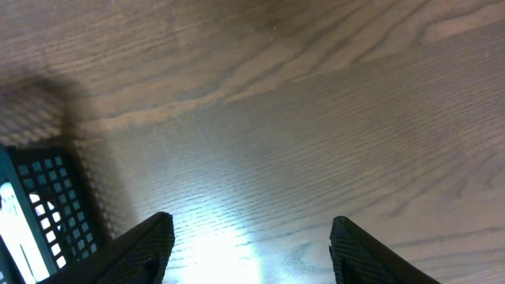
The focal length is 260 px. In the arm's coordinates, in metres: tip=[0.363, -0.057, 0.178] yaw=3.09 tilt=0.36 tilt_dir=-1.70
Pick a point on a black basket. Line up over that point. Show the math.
Black basket: pixel (39, 170)
Going straight down, the gripper lands at: (245, 161)
Offset right in the image ≈ -0.184 m
Offset up in the image ≈ -0.001 m
Image right, in the arm's axes = (cos(yaw), sin(yaw)) = (cos(3.09), sin(3.09)) = (-0.999, 0.052)
Image up, in the arm's axes = (-sin(yaw), cos(yaw)) = (-0.052, -0.999)
Move = offset right · image right + offset up · image up = -0.184 · (-0.999, 0.052) + (-0.001) · (-0.052, -0.999) = (0.184, -0.009) m
Target = tip + move = (0.363, -0.057) + (0.184, -0.009) = (0.547, -0.066) m
Length of the move = √(0.184² + (-0.009)²) = 0.184 m
Lined up before the move (within 0.02 m)? 0.184 ≥ 0.02, so no
